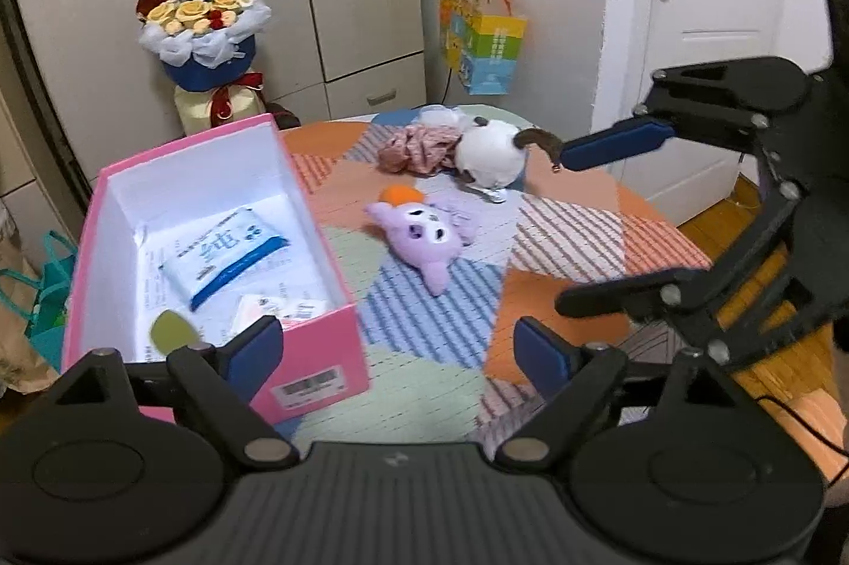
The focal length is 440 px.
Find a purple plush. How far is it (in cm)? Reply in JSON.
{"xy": [426, 235], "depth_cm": 40.1}
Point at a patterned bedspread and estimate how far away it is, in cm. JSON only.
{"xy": [446, 373], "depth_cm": 32.7}
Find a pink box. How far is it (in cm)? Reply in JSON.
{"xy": [151, 200], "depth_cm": 44.4}
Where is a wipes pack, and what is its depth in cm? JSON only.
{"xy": [240, 241], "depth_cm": 41.8}
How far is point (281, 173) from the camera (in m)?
0.483
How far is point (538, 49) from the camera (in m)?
0.881
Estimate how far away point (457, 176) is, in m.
0.517
